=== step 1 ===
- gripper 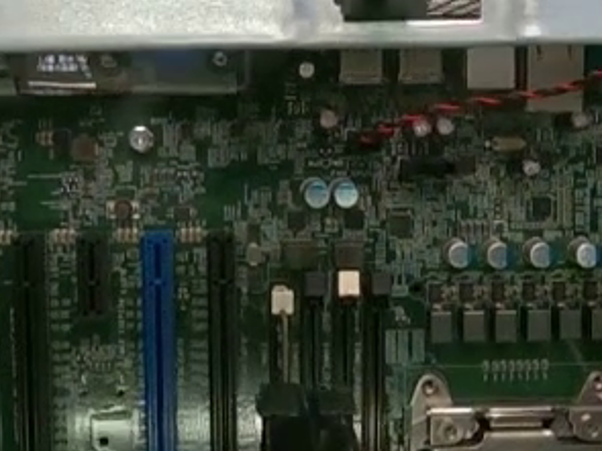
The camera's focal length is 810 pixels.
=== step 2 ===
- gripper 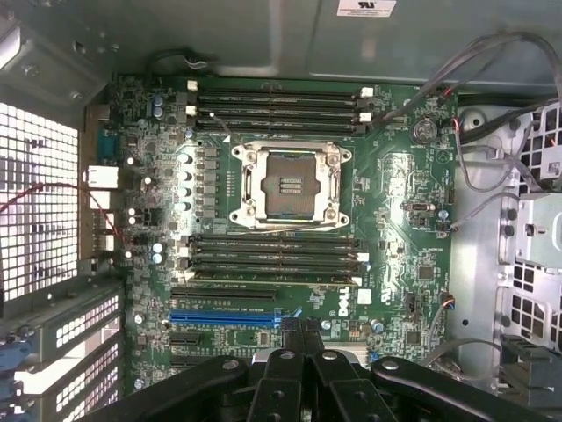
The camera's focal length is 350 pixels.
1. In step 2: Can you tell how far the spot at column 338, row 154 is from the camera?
11.6 inches
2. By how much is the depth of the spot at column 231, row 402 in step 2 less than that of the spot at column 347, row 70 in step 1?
5.8 inches
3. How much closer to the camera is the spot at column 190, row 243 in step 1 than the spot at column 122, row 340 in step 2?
1.6 inches
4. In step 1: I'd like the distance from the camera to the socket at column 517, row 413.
10.6 inches
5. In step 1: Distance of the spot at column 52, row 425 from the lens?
10.4 inches
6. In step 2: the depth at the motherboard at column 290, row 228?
11.8 inches
